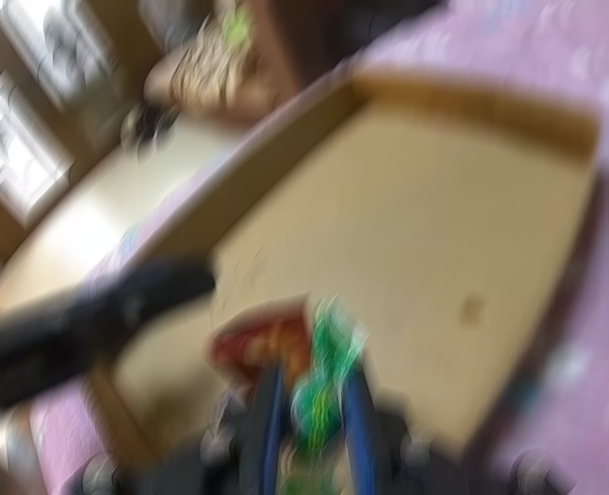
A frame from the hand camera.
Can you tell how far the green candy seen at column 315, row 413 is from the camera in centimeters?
10.3 cm
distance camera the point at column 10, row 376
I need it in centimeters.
7.1 cm
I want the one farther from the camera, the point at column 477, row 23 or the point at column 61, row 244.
The point at column 61, row 244
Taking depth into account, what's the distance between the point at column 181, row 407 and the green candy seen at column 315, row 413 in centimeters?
12.1 cm
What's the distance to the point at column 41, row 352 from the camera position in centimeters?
7.9 cm
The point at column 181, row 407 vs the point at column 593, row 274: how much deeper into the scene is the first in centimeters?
3.3 cm
